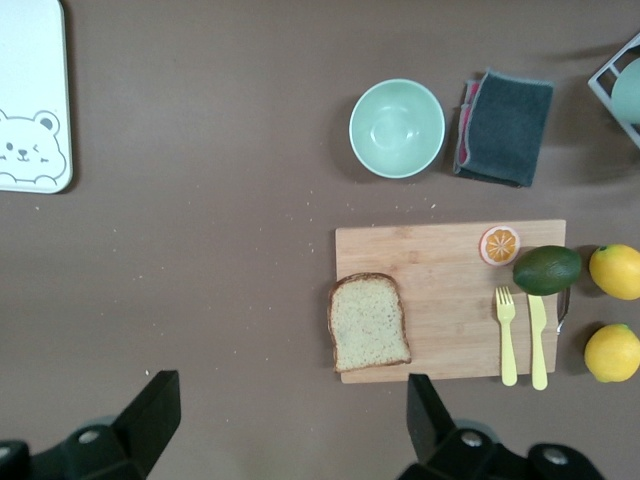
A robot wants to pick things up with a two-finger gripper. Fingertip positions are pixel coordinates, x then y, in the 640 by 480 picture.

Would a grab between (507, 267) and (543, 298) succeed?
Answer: Yes

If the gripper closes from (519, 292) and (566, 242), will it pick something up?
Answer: Yes

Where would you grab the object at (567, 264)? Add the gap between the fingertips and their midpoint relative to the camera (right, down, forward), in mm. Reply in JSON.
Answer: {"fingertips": [[521, 294], [569, 245]], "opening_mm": 90, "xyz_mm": [303, 39, 524]}

